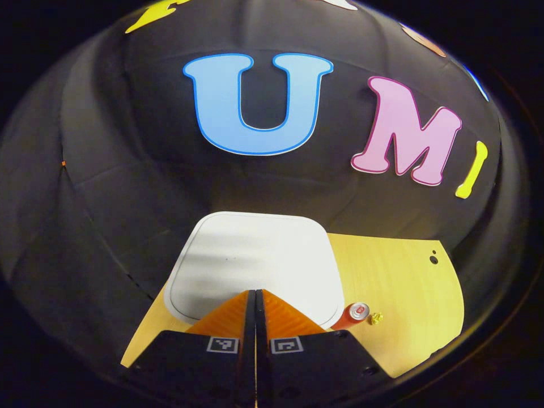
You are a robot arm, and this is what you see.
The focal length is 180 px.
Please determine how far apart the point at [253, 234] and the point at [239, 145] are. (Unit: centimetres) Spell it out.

Twenty-eight centimetres

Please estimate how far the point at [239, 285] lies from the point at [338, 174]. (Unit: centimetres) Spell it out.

Forty-one centimetres

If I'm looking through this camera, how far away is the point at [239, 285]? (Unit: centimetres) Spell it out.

Eighteen centimetres

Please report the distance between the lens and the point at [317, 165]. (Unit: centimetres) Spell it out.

Forty-six centimetres

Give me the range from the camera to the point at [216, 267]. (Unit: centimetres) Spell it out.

Twenty centimetres

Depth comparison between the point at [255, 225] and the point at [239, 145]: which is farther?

The point at [239, 145]

